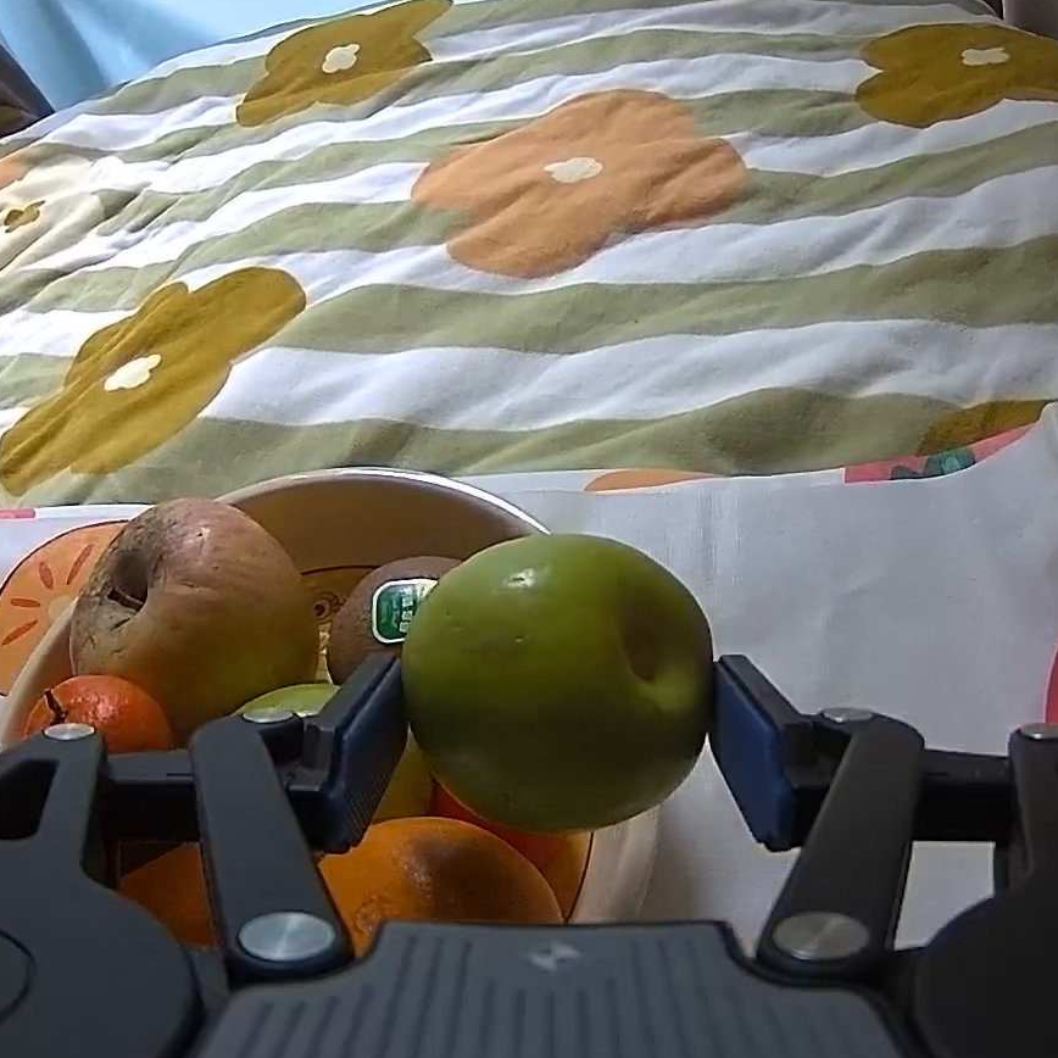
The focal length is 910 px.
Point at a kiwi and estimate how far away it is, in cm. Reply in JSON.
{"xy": [357, 624], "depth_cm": 22.9}
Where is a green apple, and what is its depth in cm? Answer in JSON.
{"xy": [553, 663], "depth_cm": 12.1}
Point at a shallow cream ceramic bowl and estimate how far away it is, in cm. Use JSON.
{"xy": [344, 519], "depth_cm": 27.9}
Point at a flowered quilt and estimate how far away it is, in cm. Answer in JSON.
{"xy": [744, 212], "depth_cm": 68.9}
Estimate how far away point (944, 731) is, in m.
0.216
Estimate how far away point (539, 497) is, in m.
0.306
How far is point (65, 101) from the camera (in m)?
1.510
